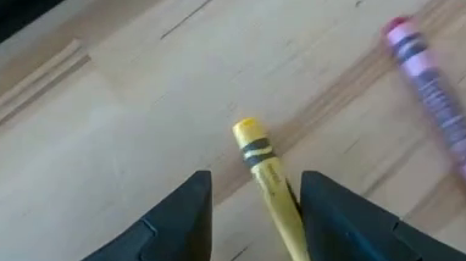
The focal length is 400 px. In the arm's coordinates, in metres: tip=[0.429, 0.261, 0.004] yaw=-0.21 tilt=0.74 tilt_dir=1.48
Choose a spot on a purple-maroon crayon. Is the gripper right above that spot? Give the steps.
Purple-maroon crayon: pixel (449, 126)
Going straight down, the gripper lands at: (262, 196)
Offset right in the image ≈ 0.056 m
Offset up in the image ≈ 0.020 m
Image right, in the arm's axes = (cos(yaw), sin(yaw)) = (cos(-0.21), sin(-0.21)) = (0.978, -0.208)
Image up, in the arm's axes = (-sin(yaw), cos(yaw)) = (0.208, 0.978)
Move = offset right · image right + offset up · image up = 0.056 · (0.978, -0.208) + 0.020 · (0.208, 0.978) = (0.059, 0.008) m
Target = tip + move = (0.429, 0.261) + (0.059, 0.008) = (0.488, 0.269) m
Length of the move = √(0.059² + 0.008²) = 0.060 m
Lined up (within 0.02 m)? 0.060 ≥ 0.02, so no
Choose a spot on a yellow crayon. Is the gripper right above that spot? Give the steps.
Yellow crayon: pixel (266, 179)
Going straight down, the gripper lands at: (262, 196)
Offset right in the image ≈ 0.002 m
Offset up in the image ≈ 0.006 m
Image right, in the arm's axes = (cos(yaw), sin(yaw)) = (cos(-0.21), sin(-0.21)) = (0.978, -0.208)
Image up, in the arm's axes = (-sin(yaw), cos(yaw)) = (0.208, 0.978)
Move = offset right · image right + offset up · image up = 0.002 · (0.978, -0.208) + 0.006 · (0.208, 0.978) = (0.003, 0.005) m
Target = tip + move = (0.429, 0.261) + (0.003, 0.005) = (0.432, 0.266) m
Length of the move = √(0.003² + 0.005²) = 0.006 m
Lined up (within 0.02 m)? 0.006 < 0.02, so yes
